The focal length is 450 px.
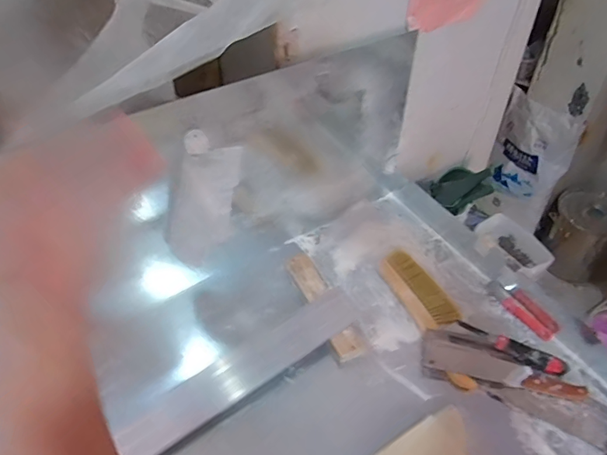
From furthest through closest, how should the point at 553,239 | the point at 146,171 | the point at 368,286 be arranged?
the point at 553,239, the point at 368,286, the point at 146,171

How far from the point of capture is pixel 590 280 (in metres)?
2.198

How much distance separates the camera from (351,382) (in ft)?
2.817

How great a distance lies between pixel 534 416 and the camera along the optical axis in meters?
0.788

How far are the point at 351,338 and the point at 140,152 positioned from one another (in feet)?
1.689

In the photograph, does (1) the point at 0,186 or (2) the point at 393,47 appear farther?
(2) the point at 393,47

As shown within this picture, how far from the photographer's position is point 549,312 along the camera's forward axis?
947mm

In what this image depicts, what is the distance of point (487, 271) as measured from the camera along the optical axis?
1048mm

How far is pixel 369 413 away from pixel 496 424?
23.0cm

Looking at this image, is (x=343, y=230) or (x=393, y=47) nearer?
(x=393, y=47)

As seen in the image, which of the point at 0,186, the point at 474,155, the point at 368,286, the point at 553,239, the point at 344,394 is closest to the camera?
the point at 0,186

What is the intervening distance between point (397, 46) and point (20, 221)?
76.5 cm

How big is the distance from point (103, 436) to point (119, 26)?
45.4cm

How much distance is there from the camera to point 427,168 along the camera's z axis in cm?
136.2

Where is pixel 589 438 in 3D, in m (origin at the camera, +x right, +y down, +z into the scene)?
(0.507, 0.375, 0.760)

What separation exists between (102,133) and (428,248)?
76.9cm

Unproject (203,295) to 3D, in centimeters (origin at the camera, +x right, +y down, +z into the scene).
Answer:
(-22.4, 15.4, 102.8)

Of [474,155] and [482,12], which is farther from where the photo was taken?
[474,155]

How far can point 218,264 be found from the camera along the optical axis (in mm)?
1048

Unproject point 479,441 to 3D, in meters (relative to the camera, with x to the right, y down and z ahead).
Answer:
(0.309, 0.377, 0.764)

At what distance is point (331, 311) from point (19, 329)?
755 millimetres

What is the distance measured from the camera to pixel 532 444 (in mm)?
760

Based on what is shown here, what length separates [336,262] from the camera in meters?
1.086
